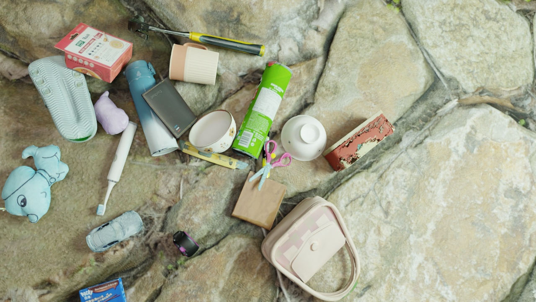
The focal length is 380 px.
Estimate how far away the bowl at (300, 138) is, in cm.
93.7
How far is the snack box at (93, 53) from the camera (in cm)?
87.0
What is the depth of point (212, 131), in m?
0.862
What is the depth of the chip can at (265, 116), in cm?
92.3
